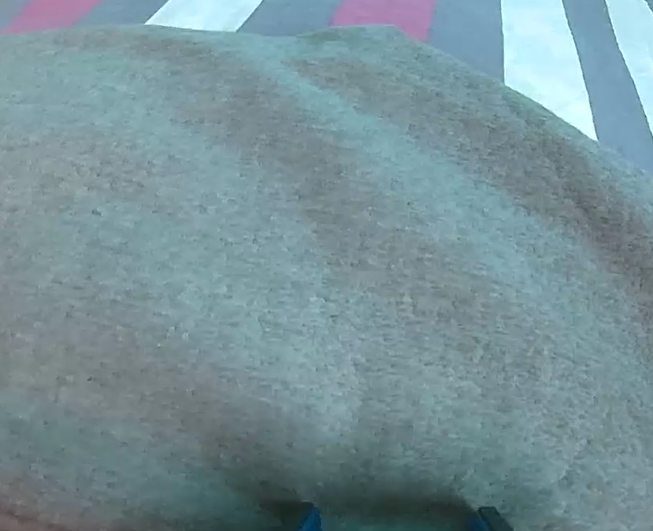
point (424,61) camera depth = 26.4 centimeters
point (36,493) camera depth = 12.7 centimeters
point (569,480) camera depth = 14.9 centimeters
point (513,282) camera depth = 19.4 centimeters
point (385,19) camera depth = 33.0 centimeters
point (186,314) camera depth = 15.9 centimeters
